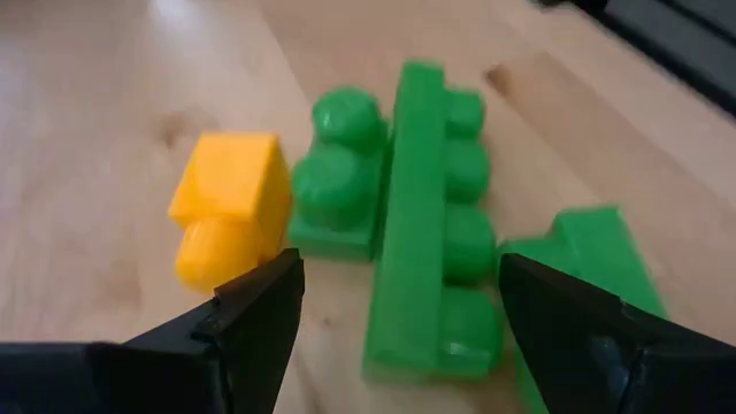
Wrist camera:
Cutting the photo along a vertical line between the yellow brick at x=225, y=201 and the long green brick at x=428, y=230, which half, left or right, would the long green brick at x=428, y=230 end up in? Right.
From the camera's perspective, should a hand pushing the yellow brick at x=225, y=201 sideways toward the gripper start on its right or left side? Left.
